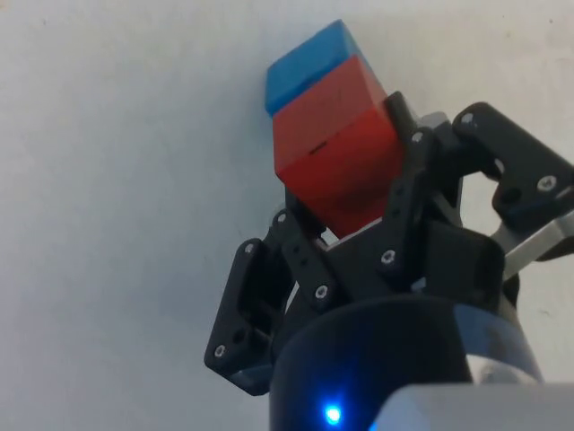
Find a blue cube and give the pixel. (305, 64)
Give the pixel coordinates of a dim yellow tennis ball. not in view
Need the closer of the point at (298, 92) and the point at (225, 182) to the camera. the point at (298, 92)
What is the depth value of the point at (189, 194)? 37.3 centimetres
